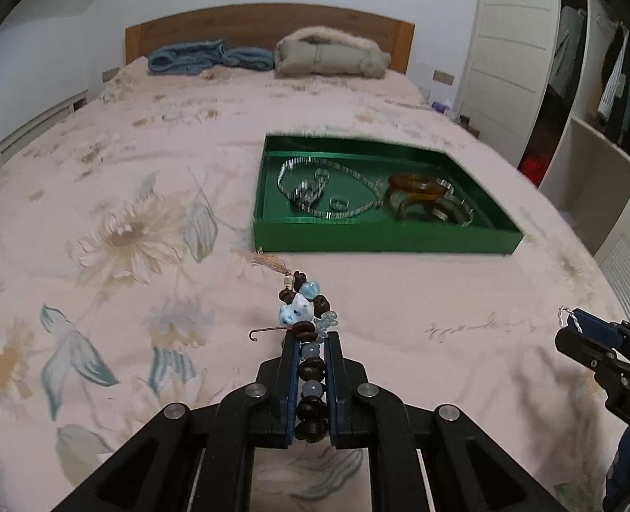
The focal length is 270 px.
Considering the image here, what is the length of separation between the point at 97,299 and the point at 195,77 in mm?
1295

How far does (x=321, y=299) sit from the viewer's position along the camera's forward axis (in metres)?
0.130

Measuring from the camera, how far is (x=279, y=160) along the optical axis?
1.154 ft

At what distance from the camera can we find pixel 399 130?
55.5 centimetres

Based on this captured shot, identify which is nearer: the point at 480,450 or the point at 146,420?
the point at 480,450

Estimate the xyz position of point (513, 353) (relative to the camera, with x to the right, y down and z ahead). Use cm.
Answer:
(17.0, 8.1, 16.7)

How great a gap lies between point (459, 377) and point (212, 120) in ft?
1.953

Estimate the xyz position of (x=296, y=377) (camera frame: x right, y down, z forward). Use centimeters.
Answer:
(-0.6, 4.3, 8.6)

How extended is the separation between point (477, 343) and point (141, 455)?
0.718 ft

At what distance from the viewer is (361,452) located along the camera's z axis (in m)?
0.116

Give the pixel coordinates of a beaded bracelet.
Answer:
(308, 320)

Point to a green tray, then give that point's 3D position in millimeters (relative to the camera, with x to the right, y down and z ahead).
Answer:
(385,241), at (62, -13, 227)

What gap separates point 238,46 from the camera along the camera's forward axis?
117.1cm

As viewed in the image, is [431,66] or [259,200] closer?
[259,200]

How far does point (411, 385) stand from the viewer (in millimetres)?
149

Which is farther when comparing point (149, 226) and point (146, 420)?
point (149, 226)

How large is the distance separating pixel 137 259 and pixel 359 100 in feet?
2.829

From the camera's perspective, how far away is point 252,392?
0.232ft

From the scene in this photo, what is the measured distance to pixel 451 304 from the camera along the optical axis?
0.657 ft
